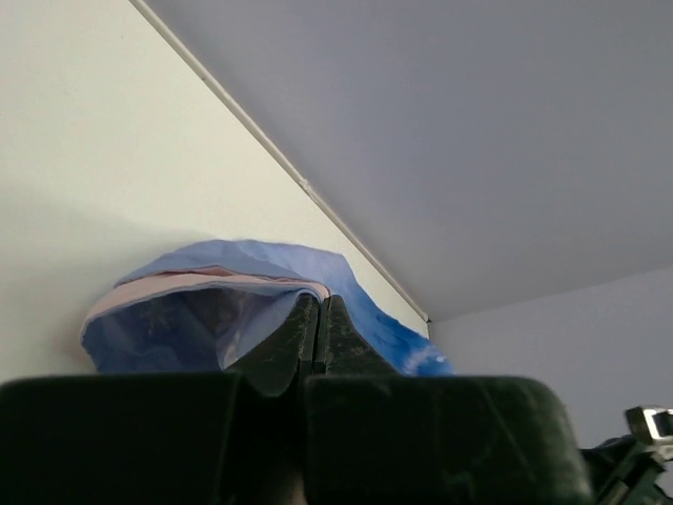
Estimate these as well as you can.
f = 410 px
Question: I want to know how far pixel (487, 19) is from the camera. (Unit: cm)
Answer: 43.6 cm.

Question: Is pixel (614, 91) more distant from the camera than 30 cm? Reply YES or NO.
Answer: YES.

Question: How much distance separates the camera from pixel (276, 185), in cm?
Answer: 52.3 cm.

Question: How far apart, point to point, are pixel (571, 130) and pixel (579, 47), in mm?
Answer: 121 mm.

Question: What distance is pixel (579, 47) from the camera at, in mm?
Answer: 462 mm.

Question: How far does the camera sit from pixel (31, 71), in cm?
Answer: 27.4 cm.

